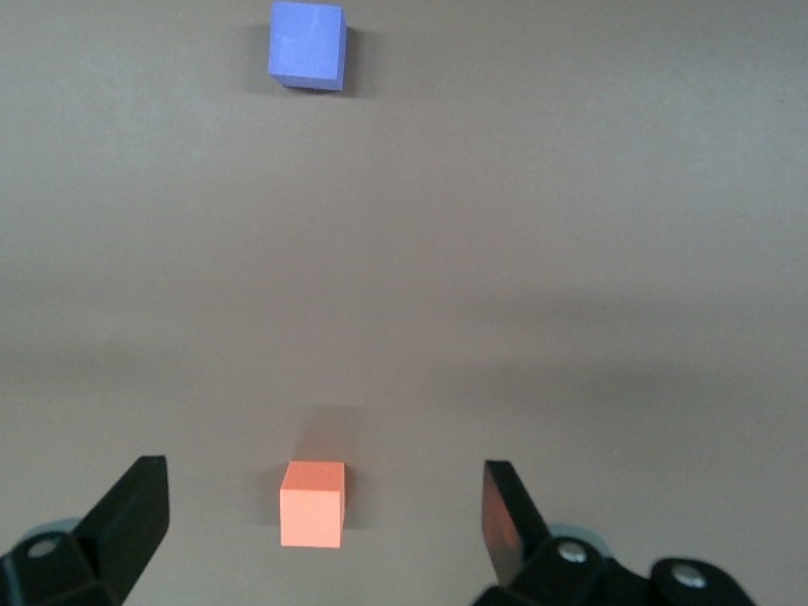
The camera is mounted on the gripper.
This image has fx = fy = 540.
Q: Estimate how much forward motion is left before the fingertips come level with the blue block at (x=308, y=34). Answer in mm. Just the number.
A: 318
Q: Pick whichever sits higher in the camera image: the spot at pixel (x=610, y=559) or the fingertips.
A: the fingertips
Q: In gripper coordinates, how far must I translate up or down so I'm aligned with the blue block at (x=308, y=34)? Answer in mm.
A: up: 227
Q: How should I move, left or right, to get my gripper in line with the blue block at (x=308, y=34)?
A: left
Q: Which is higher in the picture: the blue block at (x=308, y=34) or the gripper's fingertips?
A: the blue block at (x=308, y=34)
